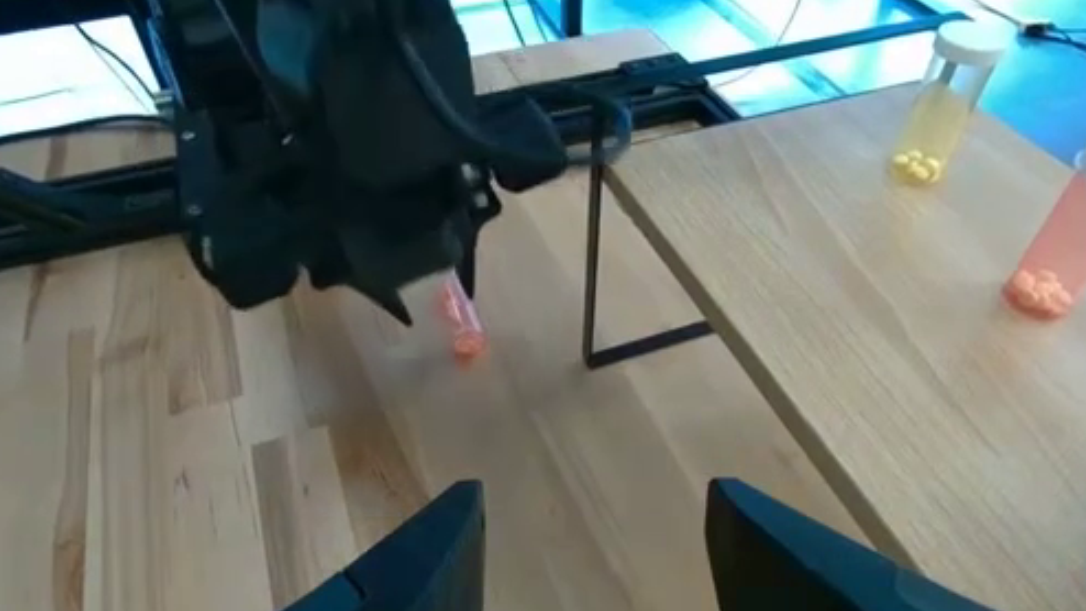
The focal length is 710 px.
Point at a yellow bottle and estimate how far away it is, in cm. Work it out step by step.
Location: (972, 42)
Endpoints: (922, 87), (971, 111)
Size in pixels = √((971 - 922)² + (111 - 87)²) = 55 px
Physical size ≈ 2.3 cm
Distance from the camera = focal length × physical size / size in pixels = 710 × 2.3 / 55 = 29.7 cm
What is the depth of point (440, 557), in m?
0.08
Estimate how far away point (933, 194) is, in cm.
31.1
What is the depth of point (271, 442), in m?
0.41
